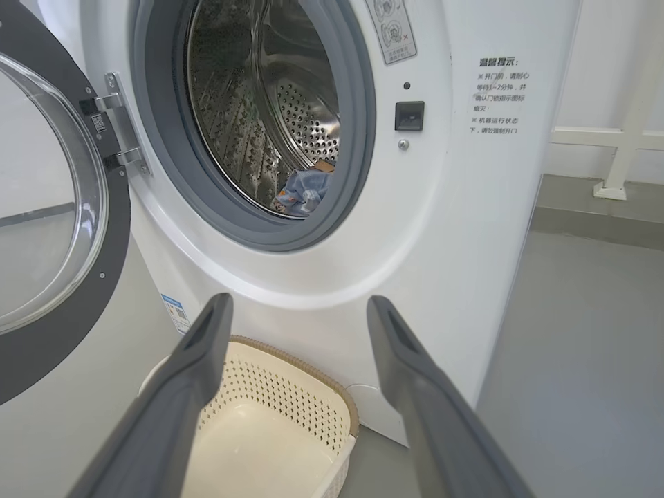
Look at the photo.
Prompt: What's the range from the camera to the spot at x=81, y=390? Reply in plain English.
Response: I'd estimate 59.1 centimeters.

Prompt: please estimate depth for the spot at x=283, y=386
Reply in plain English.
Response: Depth: 50.7 centimeters.

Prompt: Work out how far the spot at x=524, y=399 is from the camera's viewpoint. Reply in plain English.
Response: Maybe 55.3 centimeters.

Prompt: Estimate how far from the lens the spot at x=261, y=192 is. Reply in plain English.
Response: About 53.8 centimeters from the camera.

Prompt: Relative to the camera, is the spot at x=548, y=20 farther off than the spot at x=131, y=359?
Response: No

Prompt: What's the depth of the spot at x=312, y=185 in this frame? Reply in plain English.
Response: Somewhere near 45.0 centimeters.

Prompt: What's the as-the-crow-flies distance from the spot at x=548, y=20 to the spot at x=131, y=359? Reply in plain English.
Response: About 80.1 centimeters apart.

